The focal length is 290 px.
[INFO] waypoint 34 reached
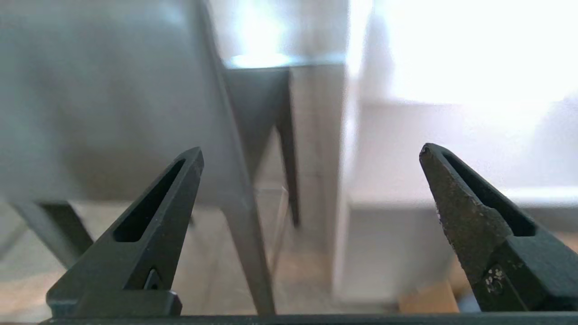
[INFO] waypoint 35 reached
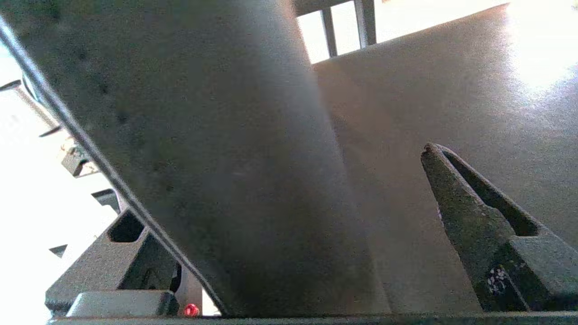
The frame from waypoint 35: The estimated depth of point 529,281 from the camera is 6.3 centimeters.
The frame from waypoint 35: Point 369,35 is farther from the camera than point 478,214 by 72.9 centimeters.
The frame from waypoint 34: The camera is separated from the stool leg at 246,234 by 41.4 centimeters.
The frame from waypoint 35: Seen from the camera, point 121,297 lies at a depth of 5.9 centimeters.
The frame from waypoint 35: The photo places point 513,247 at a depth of 6.8 centimeters.
